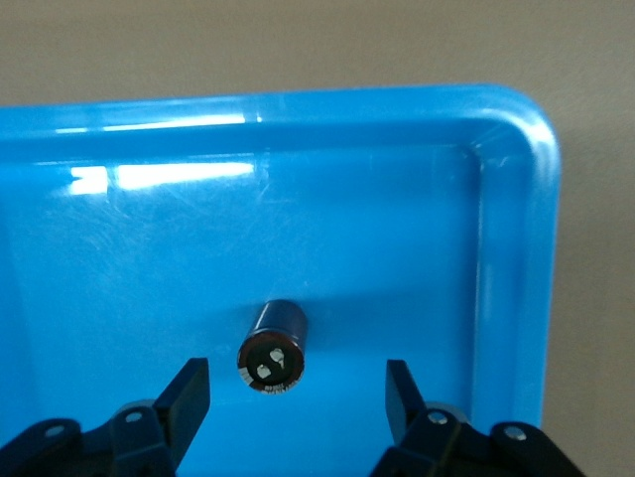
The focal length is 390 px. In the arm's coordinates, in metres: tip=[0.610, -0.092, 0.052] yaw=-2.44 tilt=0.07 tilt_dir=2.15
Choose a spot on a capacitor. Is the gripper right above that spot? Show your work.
Capacitor: at (273, 346)
Where the gripper would land: (296, 385)
Offset right in the picture ≈ -0.009 m
Offset up in the picture ≈ 0.018 m
Picture right, in the arm's axes = (cos(yaw), sin(yaw)) = (cos(-2.44), sin(-2.44)) = (-0.764, -0.645)
Picture up, in the arm's axes = (-sin(yaw), cos(yaw)) = (0.645, -0.764)
Move = offset right * picture right + offset up * picture up = -0.009 * (-0.764, -0.645) + 0.018 * (0.645, -0.764) = (0.018, -0.008) m
Target = tip + move = (0.610, -0.092) + (0.018, -0.008) = (0.628, -0.100) m
Length of the move = sqrt(0.018^2 + (-0.008)^2) = 0.01970 m
Lined up (within 0.02 m)? 0.01970 < 0.02, so yes
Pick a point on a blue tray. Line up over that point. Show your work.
Blue tray: at (397, 199)
Where the gripper would land: (296, 385)
Offset right in the picture ≈ 0.052 m
Offset up in the picture ≈ 0.077 m
Picture right, in the arm's axes = (cos(yaw), sin(yaw)) = (cos(-2.44), sin(-2.44)) = (-0.764, -0.645)
Picture up, in the arm's axes = (-sin(yaw), cos(yaw)) = (0.645, -0.764)
Move = offset right * picture right + offset up * picture up = 0.052 * (-0.764, -0.645) + 0.077 * (0.645, -0.764) = (0.010, -0.092) m
Target = tip + move = (0.610, -0.092) + (0.010, -0.092) = (0.620, -0.184) m
Length of the move = sqrt(0.010^2 + (-0.092)^2) = 0.093 m
Lined up already (within 0.02 m)? 0.093 >= 0.02, so no
